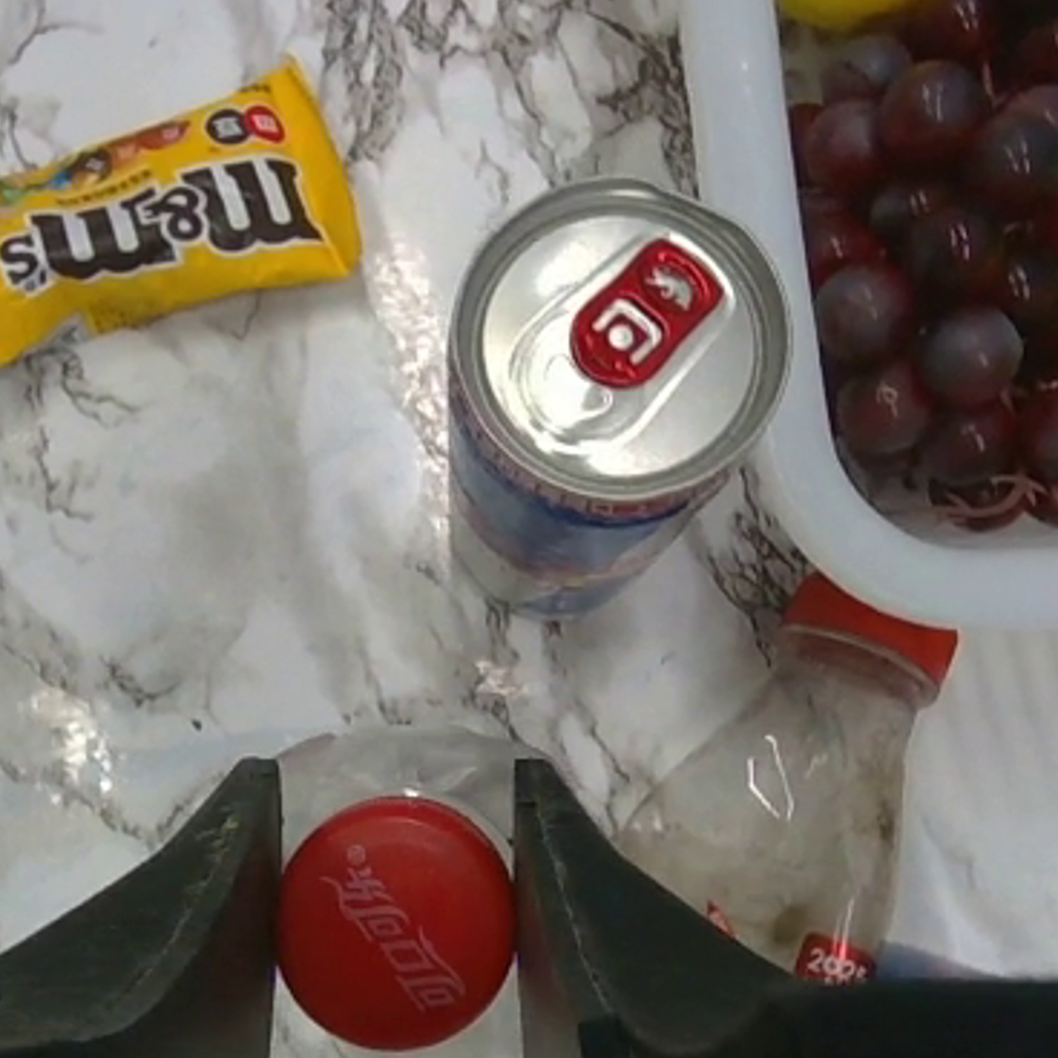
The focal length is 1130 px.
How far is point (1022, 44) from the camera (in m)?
0.253
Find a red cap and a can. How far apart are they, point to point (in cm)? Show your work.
Red cap: pixel (398, 904), depth ≈ 12.8 cm
Can: pixel (622, 317), depth ≈ 17.1 cm
Offset in the image plane ≈ 8.5 cm
Depth offset = 17.1 - 12.8 = 4.3 cm
Total distance = √(offset in the image plane² + depth offset²) = √(8.5² + 4.3²) = 9.5 cm
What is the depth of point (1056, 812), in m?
0.293
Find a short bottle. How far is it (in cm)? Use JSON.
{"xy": [769, 832], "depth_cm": 26.3}
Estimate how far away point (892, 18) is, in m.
0.277
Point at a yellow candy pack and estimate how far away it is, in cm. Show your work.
Pixel: (214, 202)
Opposite edges: (91, 146), (149, 318)
Span in the image = √((149 - 91)² + (318 - 146)²) = 182 px
True span ≈ 5.0 cm
Distance from the camera = focal length · true span / span in the image = 1130 · 5.0 / 182 = 31.0 cm
